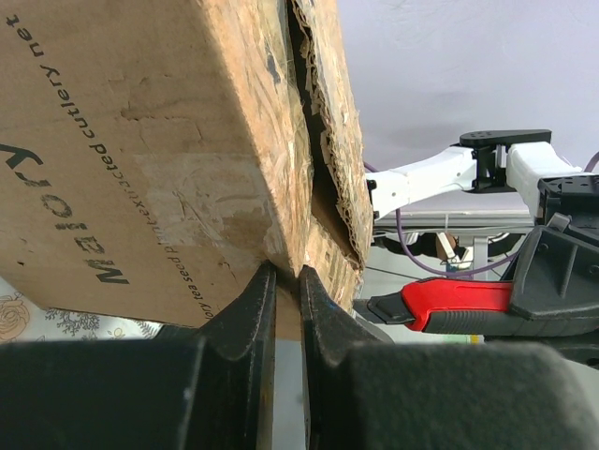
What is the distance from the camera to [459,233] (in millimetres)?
828

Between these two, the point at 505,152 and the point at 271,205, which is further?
the point at 505,152

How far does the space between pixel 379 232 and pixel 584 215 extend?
0.526m

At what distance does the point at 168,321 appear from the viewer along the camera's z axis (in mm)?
207

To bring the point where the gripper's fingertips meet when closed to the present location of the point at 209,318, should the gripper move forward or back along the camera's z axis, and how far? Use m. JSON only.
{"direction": "forward", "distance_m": 0.039}

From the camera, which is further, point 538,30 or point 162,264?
point 538,30

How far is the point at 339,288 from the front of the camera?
0.175 m

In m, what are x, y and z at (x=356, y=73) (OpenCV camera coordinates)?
(0.122, -0.294, 0.695)

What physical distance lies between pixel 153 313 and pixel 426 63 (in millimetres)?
641

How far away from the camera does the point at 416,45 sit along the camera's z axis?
63.2 centimetres

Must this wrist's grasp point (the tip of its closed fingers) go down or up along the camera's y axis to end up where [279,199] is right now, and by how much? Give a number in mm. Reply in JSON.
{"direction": "up", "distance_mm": 27}

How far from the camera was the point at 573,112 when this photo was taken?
2.048 feet

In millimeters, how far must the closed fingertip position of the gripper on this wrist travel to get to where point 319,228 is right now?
23

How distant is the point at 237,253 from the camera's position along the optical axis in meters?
0.139

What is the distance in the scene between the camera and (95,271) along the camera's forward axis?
7.26 inches

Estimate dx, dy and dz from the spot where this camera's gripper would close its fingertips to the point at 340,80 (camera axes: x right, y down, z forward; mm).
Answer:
(23, -84, 15)

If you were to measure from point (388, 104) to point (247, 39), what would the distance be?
2.223ft

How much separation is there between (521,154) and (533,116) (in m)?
0.210

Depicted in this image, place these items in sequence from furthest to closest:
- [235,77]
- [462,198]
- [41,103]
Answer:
[462,198] > [41,103] > [235,77]

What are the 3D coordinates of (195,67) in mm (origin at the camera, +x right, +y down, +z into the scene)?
(-24, -40, 90)

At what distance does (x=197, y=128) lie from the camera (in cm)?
10.3

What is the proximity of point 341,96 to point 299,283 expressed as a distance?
8.8cm

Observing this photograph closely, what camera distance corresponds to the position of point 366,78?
695 millimetres

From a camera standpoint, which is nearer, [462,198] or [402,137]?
[402,137]

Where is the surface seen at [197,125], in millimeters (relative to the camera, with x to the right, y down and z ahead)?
(-26, -29, 102)

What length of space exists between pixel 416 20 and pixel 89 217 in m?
0.643

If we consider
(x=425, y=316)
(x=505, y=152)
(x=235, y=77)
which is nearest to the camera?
(x=235, y=77)
